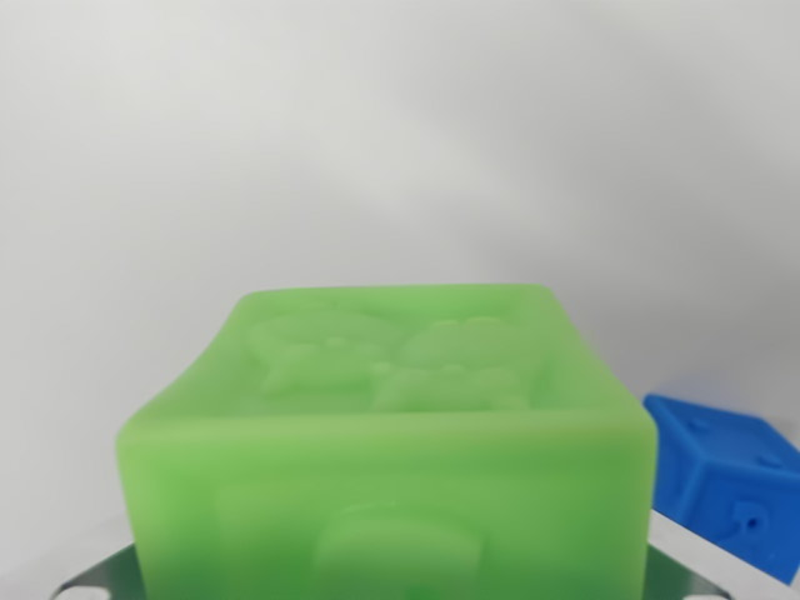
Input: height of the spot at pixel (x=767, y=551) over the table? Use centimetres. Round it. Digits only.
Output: 5
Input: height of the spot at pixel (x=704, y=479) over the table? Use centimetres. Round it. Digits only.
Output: 5
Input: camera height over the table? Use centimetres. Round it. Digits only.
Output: 25
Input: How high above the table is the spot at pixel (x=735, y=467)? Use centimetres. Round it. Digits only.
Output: 5
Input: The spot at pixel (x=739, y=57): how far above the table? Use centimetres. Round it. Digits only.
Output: 0
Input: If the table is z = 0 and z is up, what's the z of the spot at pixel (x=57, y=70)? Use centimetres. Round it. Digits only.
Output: 0
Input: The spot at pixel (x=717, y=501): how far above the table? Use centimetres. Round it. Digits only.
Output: 5
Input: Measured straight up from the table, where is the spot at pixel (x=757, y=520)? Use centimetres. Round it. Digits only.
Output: 5
